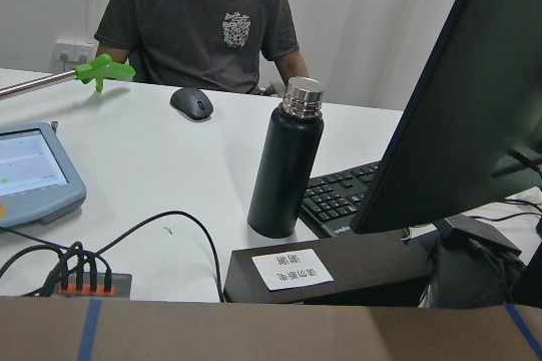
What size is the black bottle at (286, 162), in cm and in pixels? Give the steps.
Real size ≈ 23.0 cm
Edges: (268, 237), (308, 78)
Apparent size = √((308 - 268)² + (237 - 78)²) = 164 px
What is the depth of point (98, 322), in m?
0.376
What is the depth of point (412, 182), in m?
0.463
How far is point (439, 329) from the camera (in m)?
0.426
